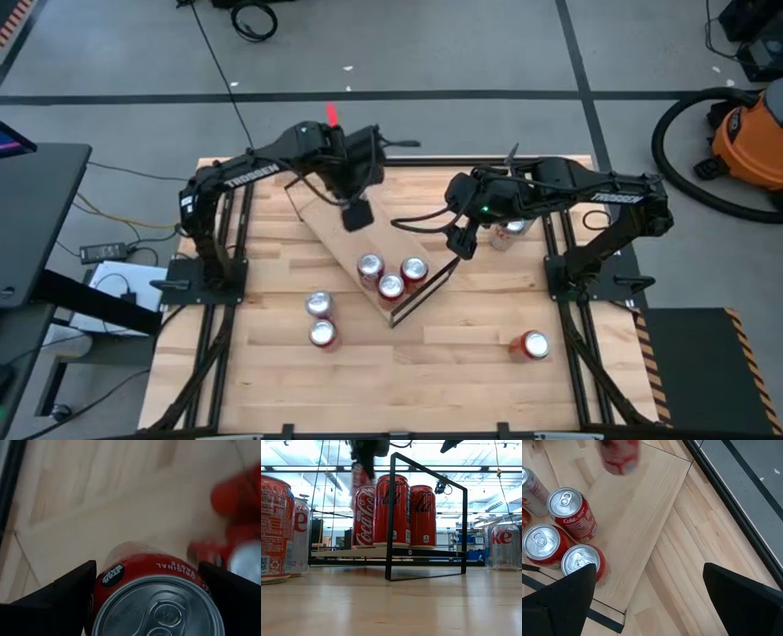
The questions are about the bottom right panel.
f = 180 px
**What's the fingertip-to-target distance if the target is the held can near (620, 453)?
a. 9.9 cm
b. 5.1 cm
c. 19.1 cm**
c. 19.1 cm

